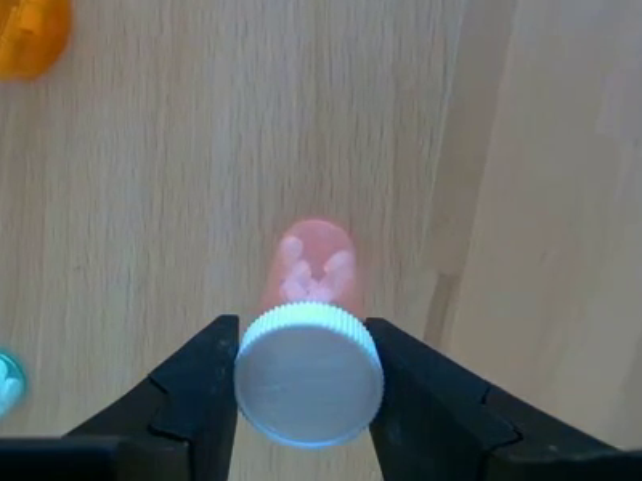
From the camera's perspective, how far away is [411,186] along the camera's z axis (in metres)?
0.151

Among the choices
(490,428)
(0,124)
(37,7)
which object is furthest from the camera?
(0,124)

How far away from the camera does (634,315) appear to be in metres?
0.291

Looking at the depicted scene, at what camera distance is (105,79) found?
0.501ft

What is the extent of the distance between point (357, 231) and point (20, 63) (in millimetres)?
108

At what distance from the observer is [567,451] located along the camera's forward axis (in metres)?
0.060

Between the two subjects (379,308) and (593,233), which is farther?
(593,233)

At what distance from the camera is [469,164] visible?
28.4 centimetres

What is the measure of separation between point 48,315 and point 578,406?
28.0 cm

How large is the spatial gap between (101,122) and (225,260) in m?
0.058

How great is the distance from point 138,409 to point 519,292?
0.873 feet

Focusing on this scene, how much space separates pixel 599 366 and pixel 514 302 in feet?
0.187

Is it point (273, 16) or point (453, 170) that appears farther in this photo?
point (453, 170)

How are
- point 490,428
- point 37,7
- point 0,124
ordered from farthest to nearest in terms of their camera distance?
1. point 0,124
2. point 37,7
3. point 490,428

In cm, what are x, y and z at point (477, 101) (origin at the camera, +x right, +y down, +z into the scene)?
(7.8, -7.1, 27.7)

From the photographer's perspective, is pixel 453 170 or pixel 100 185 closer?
pixel 100 185

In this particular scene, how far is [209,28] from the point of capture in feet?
0.482

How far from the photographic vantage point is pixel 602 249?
0.286 m

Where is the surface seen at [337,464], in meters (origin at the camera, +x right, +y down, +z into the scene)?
(0.005, 0.073, 0.170)

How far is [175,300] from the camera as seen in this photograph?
0.541 ft

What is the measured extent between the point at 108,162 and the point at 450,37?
0.347 ft

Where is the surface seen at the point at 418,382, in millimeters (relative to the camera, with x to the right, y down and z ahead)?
(14, 21, 79)

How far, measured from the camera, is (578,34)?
265 millimetres
